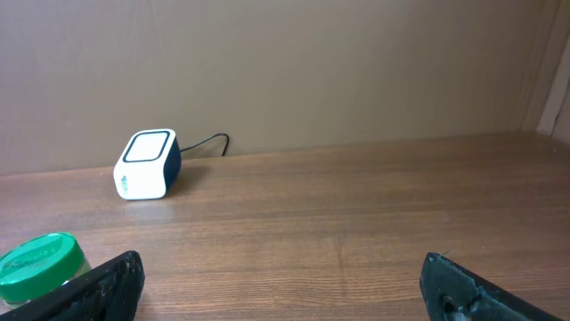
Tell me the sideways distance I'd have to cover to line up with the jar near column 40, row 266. 8.3 in to the left
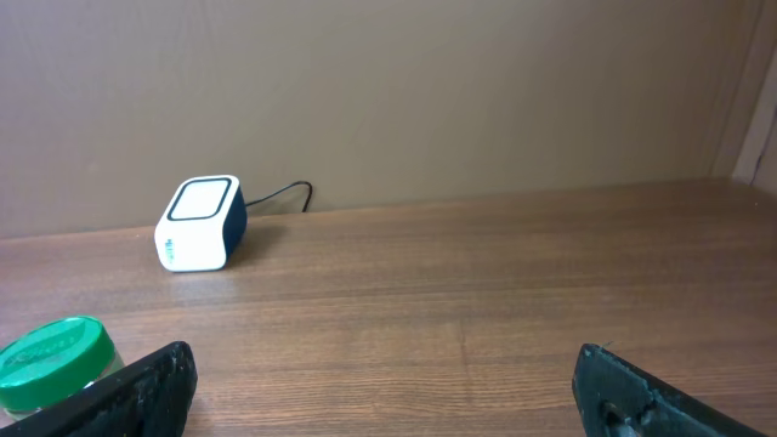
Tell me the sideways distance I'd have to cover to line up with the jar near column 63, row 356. 8.3 in to the left
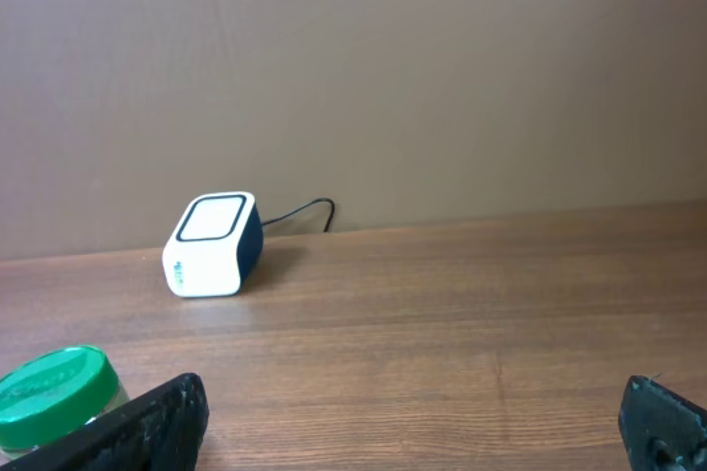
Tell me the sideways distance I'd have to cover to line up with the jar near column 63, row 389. 8.3 in to the left
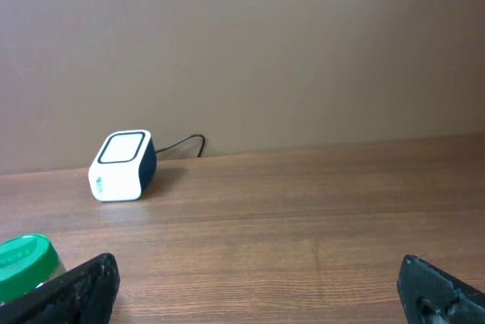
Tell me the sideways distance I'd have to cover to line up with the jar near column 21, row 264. 8.3 in to the left
